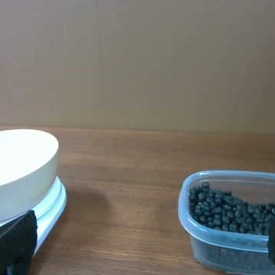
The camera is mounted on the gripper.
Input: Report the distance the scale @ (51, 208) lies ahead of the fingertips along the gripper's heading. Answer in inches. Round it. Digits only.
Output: 8
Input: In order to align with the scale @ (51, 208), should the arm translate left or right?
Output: left
